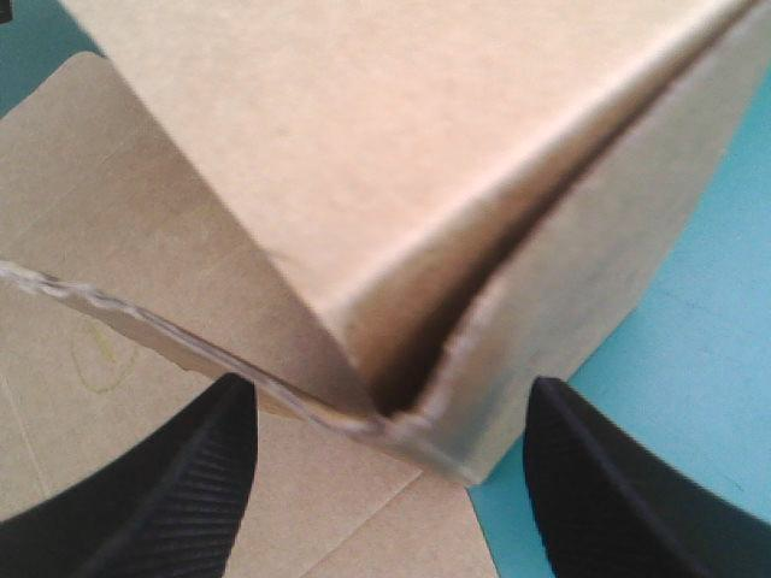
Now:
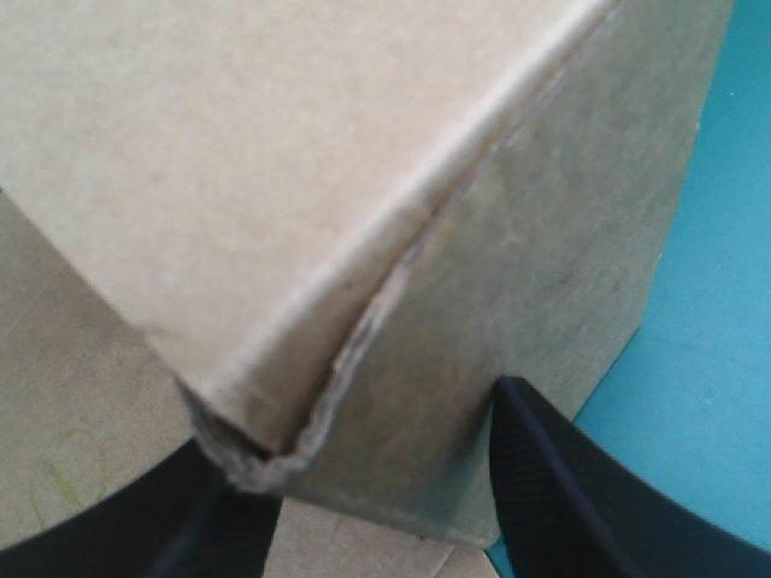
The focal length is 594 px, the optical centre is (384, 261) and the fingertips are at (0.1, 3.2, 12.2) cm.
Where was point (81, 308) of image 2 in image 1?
[129, 191]
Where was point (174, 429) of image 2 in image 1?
[204, 314]
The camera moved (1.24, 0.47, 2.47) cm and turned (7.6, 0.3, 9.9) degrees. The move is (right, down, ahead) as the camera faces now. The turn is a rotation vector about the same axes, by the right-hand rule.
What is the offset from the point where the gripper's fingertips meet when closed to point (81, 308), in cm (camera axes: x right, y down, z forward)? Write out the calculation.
In image 1: (129, 191)
Lens distortion: small
Without the rotation = (129, 191) rotated by (-7.6, -0.3, -9.9) degrees = (124, 315)
Shift in x = 124 − 81 = 43 px
Pixels from centre = 124 − 384 = -260 px
Depth = (focal length × move right − pixels from centre × move ahead) / shift = (594 × 1.24 − (-260) × 2.47) / 43 = (736.56 − (-642.2)) / 43 = 1378.76 / 43 = 32.1 cm
Right of the camera ≈ -16.2 cm
Down from the camera ≈ 2.6 cm
Offset = (right, down, depth) − fingertips = (-16.2, 2.6, 32.1) − (0.1, 3.2, 12.2) = (-16.3, -0.6, 19.9) cm
If I closed now, would that point be between the fingertips? no
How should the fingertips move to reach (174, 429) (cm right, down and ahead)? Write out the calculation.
In image 1: (204, 314)
Lens distortion: small
Without the rotation = (204, 314) rotated by (-7.6, -0.3, -9.9) degrees = (215, 426)
Shift in x = 215 − 174 = 41 px
Pixels from centre = 215 − 384 = -169 px
Depth = (focal length × move right − pixels from centre × move ahead) / shift = (594 × 1.24 − (-169) × 2.47) / 41 = (736.56 − (-417.43)) / 41 = 1153.99 / 41 = 28.1 cm
Right of the camera = (x − centre x) × depth / focal length = (174 − 384) × 28.1 / 594 = -9.9 cm
Down from the camera = (y − centre y) × depth / focal length = (429 − 261) × 28.1 / 594 = 7.9 cm
Offset = (right, down, depth) − fingertips = (-9.9, 7.9, 28.1) − (0.1, 3.2, 12.2) = (-10.0, 4.7, 15.9) cm
If I closed now, would that point be between the fingertips? no
